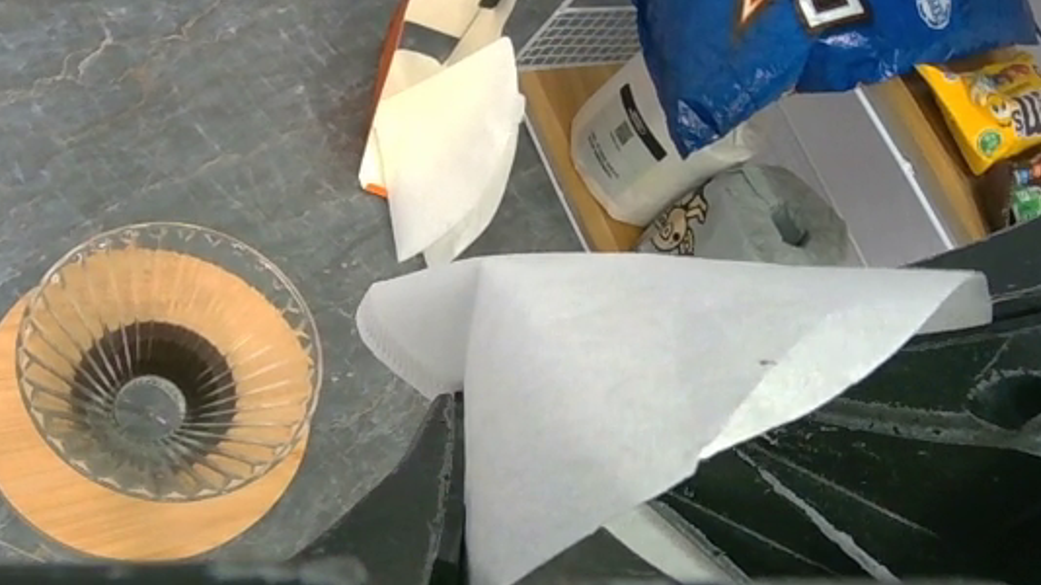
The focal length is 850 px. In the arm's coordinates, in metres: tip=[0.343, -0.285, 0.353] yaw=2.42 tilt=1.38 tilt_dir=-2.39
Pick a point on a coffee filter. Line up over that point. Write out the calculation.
Coffee filter: at (616, 367)
Where the gripper would land: (471, 415)
Offset right in the image ≈ -0.002 m
Offset up in the image ≈ -0.008 m (as if seen from straight overhead; perspective puts the point's pixel above the landing spot)
Image right, in the arm's axes = (cos(yaw), sin(yaw)) = (cos(2.42), sin(2.42)) = (-0.751, 0.661)
Image up, in the arm's axes = (-sin(yaw), cos(yaw)) = (-0.661, -0.751)
Move = offset right × image right + offset up × image up = -0.002 × (-0.751, 0.661) + (-0.008) × (-0.661, -0.751) = (0.007, 0.005) m
Goal = tip + move = (0.343, -0.285) + (0.007, 0.005) = (0.350, -0.280) m
Length of the move = √(0.007² + 0.005²) = 0.009 m
Lined up before the move (within 0.02 m)? 0.009 < 0.02, so yes
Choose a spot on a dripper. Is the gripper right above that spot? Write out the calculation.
Dripper: at (164, 363)
Where the gripper would land: (471, 415)
Offset right in the image ≈ -0.034 m
Offset up in the image ≈ 0.079 m
Image right, in the arm's axes = (cos(yaw), sin(yaw)) = (cos(2.42), sin(2.42)) = (-0.751, 0.661)
Image up, in the arm's axes = (-sin(yaw), cos(yaw)) = (-0.661, -0.751)
Move = offset right × image right + offset up × image up = -0.034 × (-0.751, 0.661) + 0.079 × (-0.661, -0.751) = (-0.027, -0.082) m
Goal = tip + move = (0.343, -0.285) + (-0.027, -0.082) = (0.316, -0.367) m
Length of the move = √((-0.027)² + (-0.082)²) = 0.086 m
Lined up (within 0.02 m)? 0.086 ≥ 0.02, so no
